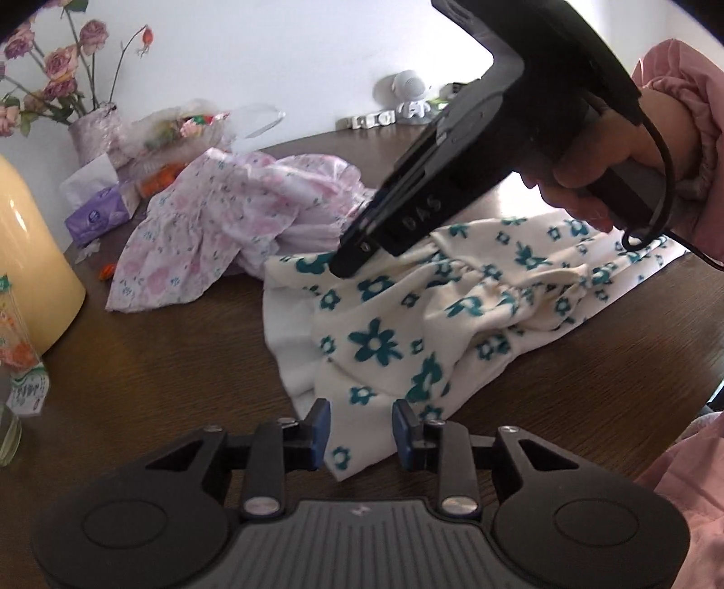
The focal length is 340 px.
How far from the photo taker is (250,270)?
269mm

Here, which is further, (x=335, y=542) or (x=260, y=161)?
(x=260, y=161)

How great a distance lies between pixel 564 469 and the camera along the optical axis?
0.069m

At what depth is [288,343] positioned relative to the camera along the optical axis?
0.212 m

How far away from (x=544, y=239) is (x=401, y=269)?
12.9 cm

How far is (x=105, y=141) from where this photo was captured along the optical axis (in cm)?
43.1

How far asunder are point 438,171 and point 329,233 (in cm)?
17.1

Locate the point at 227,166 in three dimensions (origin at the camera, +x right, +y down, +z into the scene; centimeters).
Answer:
(-12.1, -14.3, 25.9)

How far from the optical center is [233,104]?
565mm

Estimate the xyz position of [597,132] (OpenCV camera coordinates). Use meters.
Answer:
(0.092, -0.076, 0.091)

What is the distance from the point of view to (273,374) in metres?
0.215

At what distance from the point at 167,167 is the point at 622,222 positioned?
63.4cm

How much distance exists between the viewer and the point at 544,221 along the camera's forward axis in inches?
9.93

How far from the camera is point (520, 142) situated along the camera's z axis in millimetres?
90

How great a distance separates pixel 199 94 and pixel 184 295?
55.0 centimetres

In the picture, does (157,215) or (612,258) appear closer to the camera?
(612,258)

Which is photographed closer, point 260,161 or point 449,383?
point 449,383
